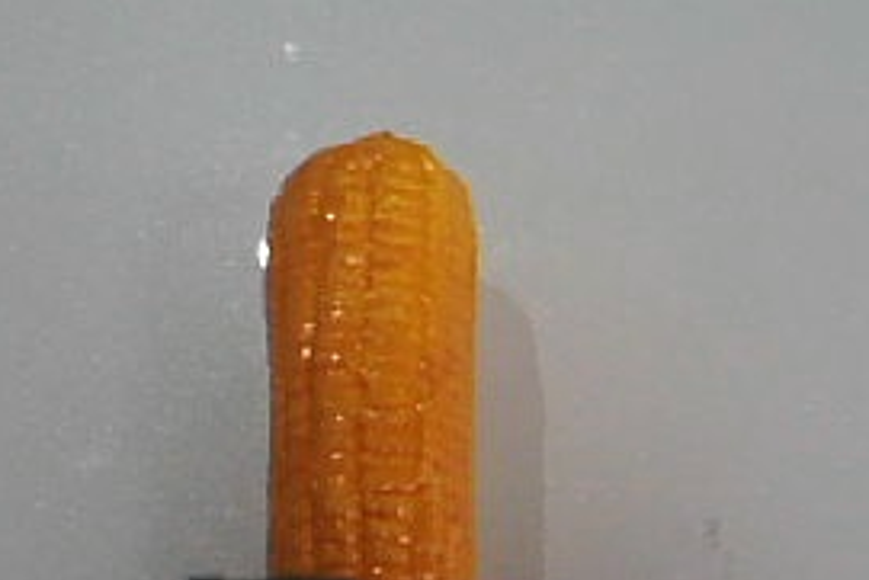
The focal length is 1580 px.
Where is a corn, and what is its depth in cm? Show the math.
Pixel: (373, 225)
Opposite edges: (270, 453), (472, 453)
Size in pixels = 472 - 270 = 202 px
Actual size ~ 3.9 cm
Distance from the camera = focal length * actual size / size in pixels = 1580 * 3.9 / 202 = 30.5 cm
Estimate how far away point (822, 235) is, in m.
0.366
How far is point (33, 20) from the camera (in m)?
0.411
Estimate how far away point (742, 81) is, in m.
0.389
